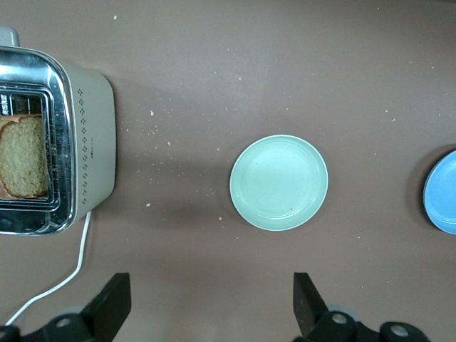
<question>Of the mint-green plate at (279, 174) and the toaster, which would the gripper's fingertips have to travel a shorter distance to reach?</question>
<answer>toaster</answer>
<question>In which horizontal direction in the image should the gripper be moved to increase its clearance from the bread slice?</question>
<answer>right</answer>
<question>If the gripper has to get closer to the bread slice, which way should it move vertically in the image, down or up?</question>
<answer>up</answer>
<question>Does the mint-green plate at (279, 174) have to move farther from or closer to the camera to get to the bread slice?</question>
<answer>closer</answer>
